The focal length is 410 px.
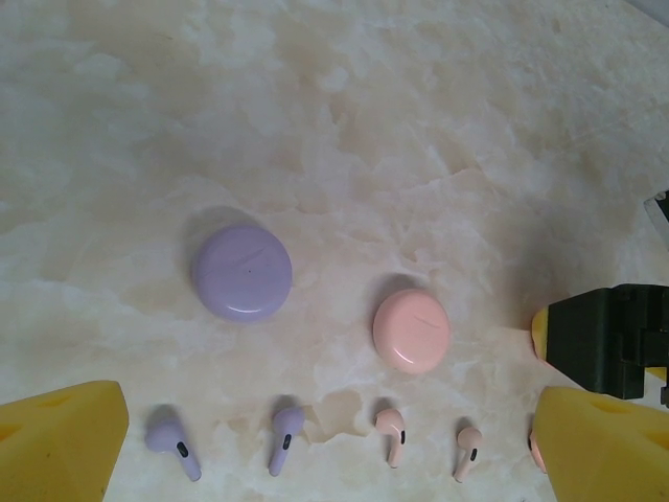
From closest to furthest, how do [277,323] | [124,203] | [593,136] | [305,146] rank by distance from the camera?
[124,203] → [277,323] → [305,146] → [593,136]

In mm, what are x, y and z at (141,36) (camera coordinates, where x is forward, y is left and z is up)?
(216, 99, 116)

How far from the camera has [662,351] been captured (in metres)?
0.208

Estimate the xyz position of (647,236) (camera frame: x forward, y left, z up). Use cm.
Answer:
(39.4, -31.1, 1.7)

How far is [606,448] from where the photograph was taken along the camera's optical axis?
2.83 inches

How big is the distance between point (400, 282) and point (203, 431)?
0.464 ft

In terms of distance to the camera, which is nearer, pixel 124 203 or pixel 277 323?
pixel 124 203

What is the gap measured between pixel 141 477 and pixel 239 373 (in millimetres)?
61

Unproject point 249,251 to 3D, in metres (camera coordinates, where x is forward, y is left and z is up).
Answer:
(0.201, 0.038, 0.001)

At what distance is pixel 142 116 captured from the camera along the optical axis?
0.209 meters

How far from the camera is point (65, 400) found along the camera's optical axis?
0.257 feet

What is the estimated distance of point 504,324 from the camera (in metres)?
0.294

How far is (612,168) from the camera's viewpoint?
387mm

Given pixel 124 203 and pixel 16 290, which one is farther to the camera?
pixel 124 203

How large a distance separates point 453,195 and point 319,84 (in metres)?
0.120

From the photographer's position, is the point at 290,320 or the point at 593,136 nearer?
the point at 290,320

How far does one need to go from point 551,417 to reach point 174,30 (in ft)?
0.811

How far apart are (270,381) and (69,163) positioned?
0.144 meters

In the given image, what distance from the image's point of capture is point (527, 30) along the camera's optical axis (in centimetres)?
36.5

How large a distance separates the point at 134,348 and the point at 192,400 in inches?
1.46

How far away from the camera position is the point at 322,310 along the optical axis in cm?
23.5

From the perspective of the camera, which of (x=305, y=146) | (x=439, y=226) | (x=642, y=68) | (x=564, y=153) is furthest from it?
(x=642, y=68)

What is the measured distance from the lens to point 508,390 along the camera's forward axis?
11.23 inches
